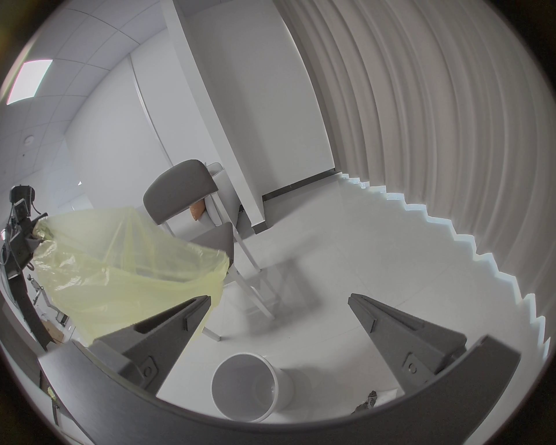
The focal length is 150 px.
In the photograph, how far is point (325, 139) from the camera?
1.78 metres

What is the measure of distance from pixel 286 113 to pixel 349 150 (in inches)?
34.39

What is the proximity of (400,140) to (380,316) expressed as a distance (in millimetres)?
1303

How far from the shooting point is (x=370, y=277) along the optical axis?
2.195 feet

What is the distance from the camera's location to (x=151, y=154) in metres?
1.55

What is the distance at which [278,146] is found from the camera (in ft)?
5.73

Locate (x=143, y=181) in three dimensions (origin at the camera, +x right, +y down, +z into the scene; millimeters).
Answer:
(-1945, -599, 1671)

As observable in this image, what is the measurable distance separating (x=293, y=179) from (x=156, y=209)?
64.98 inches

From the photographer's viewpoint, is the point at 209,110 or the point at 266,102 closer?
the point at 209,110

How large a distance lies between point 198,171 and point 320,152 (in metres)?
1.67

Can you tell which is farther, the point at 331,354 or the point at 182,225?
the point at 182,225

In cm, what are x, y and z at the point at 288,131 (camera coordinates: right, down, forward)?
(12.7, -113.4, 167.7)

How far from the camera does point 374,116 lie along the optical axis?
0.92 meters

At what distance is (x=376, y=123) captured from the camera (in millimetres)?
950

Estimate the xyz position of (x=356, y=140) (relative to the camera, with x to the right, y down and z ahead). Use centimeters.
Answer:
(75.8, -79.6, 123.9)

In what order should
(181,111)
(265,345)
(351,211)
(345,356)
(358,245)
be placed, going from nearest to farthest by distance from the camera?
(345,356), (265,345), (358,245), (351,211), (181,111)

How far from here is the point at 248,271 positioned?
104.7cm

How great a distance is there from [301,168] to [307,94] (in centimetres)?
97.2

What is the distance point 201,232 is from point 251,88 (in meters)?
1.70

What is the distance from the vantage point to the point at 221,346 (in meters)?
0.62

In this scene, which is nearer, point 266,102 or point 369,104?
point 369,104

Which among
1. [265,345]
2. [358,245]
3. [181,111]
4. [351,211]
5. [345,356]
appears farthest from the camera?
[181,111]

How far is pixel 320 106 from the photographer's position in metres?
1.53
